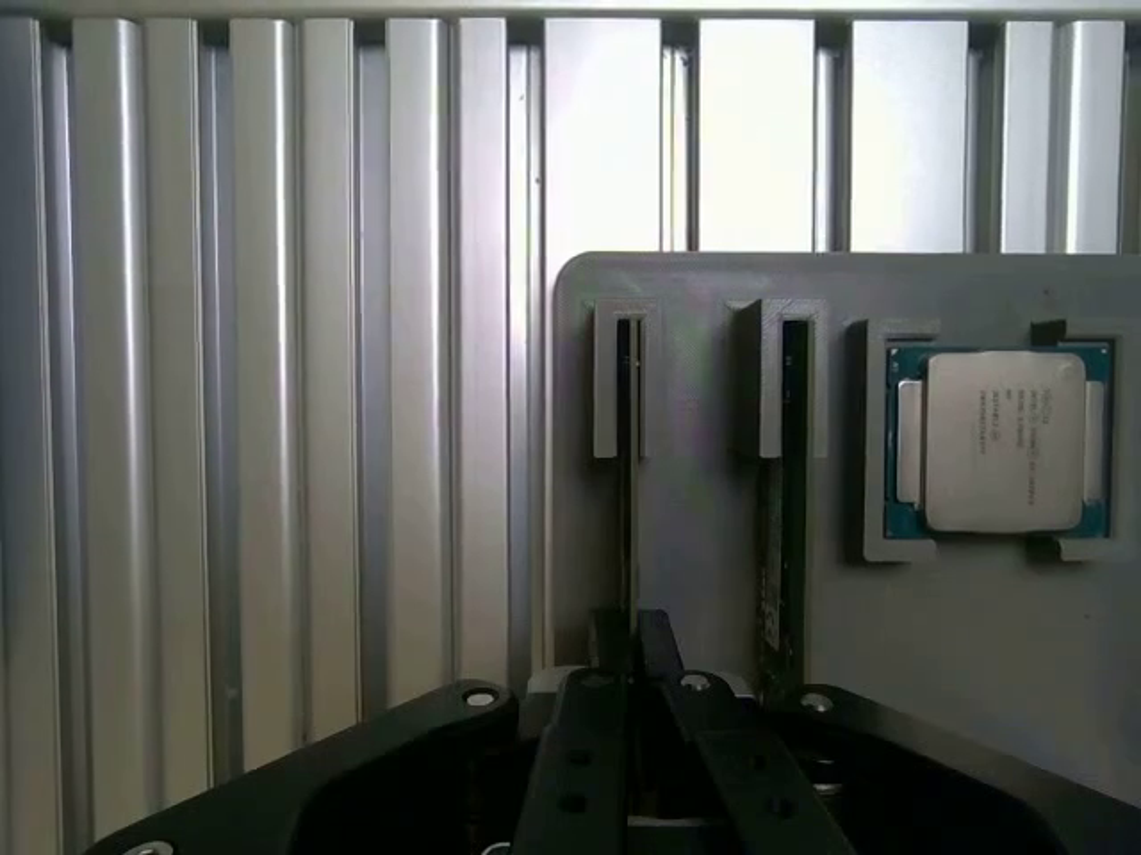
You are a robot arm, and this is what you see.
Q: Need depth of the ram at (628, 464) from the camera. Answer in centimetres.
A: 15.6 centimetres
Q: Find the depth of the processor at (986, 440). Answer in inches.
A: 6.3 inches
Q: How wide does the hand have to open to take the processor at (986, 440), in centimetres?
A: 5.3 centimetres
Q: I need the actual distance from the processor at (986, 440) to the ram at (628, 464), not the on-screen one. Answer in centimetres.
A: 8.4 centimetres
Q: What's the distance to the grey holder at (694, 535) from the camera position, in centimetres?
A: 17.5 centimetres
